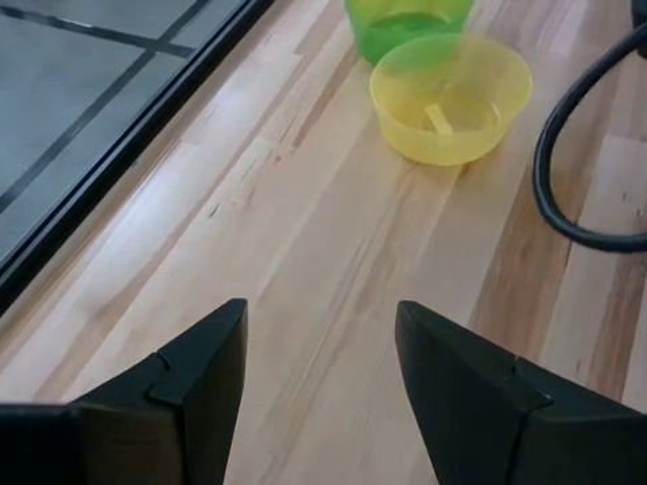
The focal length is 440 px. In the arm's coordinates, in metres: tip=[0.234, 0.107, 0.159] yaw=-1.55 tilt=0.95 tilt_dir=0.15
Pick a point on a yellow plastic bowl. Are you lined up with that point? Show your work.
Yellow plastic bowl: pixel (450, 80)
Going straight down, the gripper lands at: (363, 446)
Gap right in the picture ≈ 0.104 m
Gap up in the picture ≈ 0.286 m
Picture right, in the arm's axes = (cos(yaw), sin(yaw)) = (cos(-1.55), sin(-1.55)) = (0.021, -1.000)
Picture up, in the arm's axes = (-sin(yaw), cos(yaw)) = (1.000, 0.021)
Move = gap right · picture right + gap up · picture up = 0.104 · (0.021, -1.000) + 0.286 · (1.000, 0.021) = (0.288, -0.098) m
Target = tip + move = (0.234, 0.107) + (0.288, -0.098) = (0.522, 0.009) m
Distance to move = √(0.288² + (-0.098)²) = 0.304 m
Lined up (within 0.02 m)? 0.304 ≥ 0.02, so no
